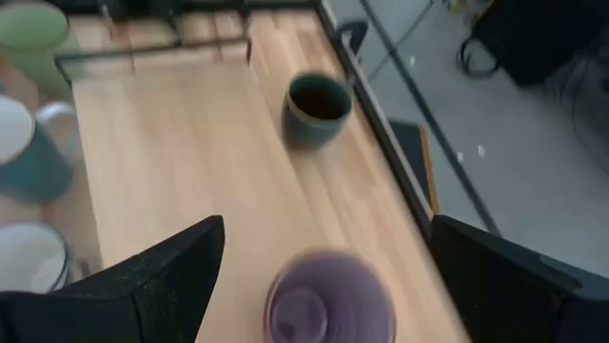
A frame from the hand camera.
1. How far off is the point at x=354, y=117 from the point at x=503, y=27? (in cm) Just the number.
204.8
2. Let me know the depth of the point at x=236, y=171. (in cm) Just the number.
33.2
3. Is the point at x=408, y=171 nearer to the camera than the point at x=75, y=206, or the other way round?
point at x=75, y=206
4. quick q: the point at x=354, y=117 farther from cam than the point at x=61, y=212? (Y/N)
Y
